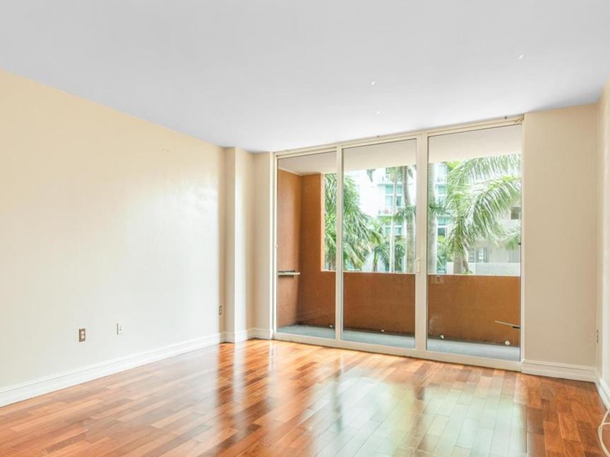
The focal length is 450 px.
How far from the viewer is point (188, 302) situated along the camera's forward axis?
519 cm

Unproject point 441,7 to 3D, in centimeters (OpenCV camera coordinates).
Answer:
(70, -122, 280)

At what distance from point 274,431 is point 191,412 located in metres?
0.66

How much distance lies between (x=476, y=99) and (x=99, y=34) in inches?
130

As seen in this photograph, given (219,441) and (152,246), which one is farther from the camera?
(152,246)

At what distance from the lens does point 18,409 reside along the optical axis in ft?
9.38

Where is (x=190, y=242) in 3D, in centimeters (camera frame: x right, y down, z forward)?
(-142, 17, 527)

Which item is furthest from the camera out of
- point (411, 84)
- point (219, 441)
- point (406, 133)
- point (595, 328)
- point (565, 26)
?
point (406, 133)

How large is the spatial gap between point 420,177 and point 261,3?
3.39 metres

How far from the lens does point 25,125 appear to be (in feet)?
10.6

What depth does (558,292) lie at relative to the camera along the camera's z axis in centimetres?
485

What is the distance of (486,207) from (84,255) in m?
4.16

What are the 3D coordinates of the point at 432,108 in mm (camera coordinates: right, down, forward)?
(1114, -1111, 4689)

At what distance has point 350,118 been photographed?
489 cm

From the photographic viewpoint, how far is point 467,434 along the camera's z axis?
3137mm

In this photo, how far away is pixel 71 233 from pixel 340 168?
351cm

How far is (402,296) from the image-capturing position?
5.62 meters

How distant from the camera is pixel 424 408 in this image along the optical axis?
11.8 ft

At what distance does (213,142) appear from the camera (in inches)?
223

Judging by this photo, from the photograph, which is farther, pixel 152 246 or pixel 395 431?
pixel 152 246

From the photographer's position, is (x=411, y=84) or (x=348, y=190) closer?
(x=411, y=84)

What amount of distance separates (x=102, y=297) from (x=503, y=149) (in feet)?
14.4

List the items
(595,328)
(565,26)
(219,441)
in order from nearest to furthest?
(219,441) < (565,26) < (595,328)
